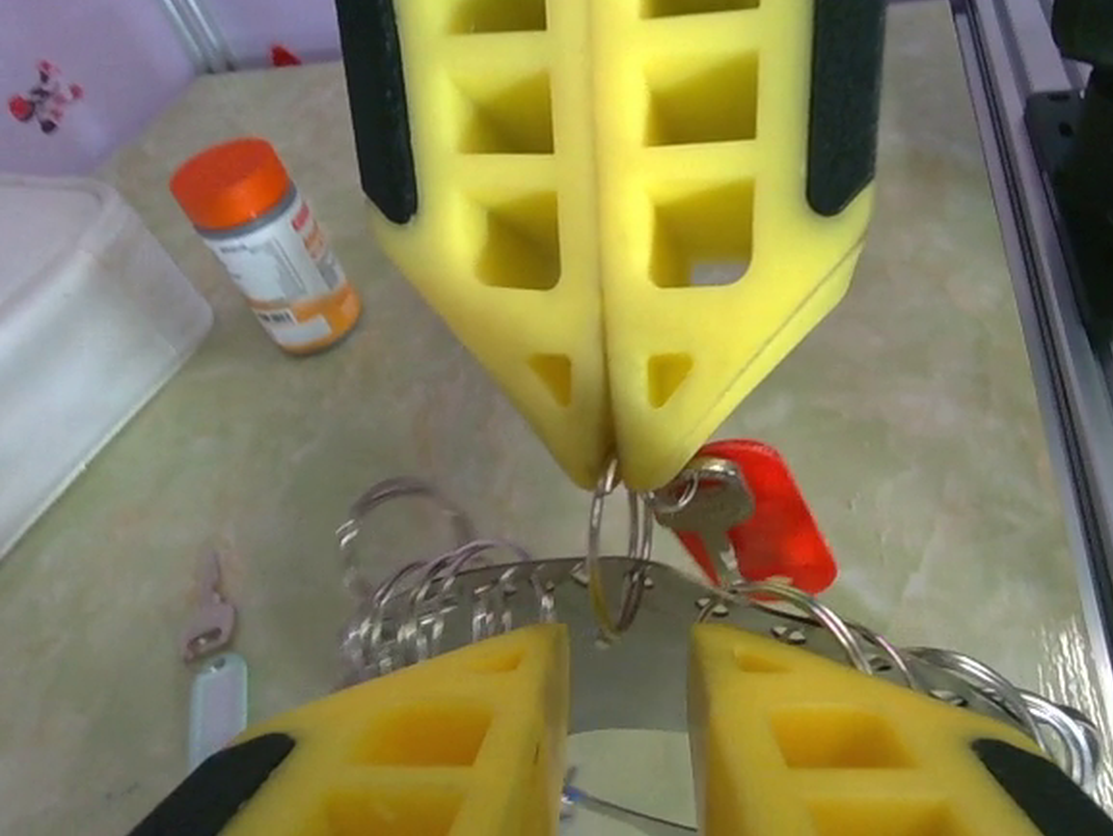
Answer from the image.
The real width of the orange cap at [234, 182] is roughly 4.9 cm.
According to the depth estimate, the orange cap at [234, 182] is 35.4 cm from the camera.
